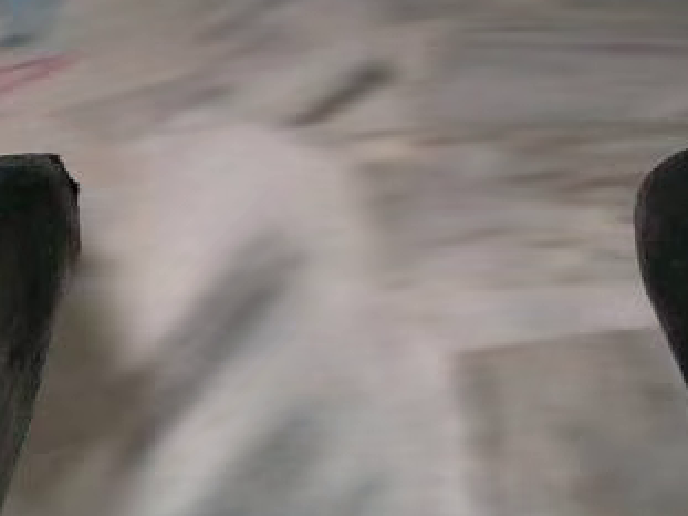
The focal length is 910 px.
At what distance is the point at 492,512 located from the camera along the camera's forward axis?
913 mm

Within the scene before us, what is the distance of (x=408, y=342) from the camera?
41.09 inches

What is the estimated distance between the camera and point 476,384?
1004mm

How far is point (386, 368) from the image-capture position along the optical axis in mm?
1021

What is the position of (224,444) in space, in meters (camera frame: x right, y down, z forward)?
(-0.125, 0.191, 0.965)

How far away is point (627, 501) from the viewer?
917 mm

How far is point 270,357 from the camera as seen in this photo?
40.73 inches

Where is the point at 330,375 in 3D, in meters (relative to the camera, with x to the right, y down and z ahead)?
(-0.015, 0.127, 1.016)

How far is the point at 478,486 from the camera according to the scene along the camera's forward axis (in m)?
0.929

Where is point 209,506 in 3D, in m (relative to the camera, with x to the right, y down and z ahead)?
(-0.134, 0.242, 0.921)

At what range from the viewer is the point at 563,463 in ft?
3.093

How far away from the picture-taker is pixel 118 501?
0.927 m
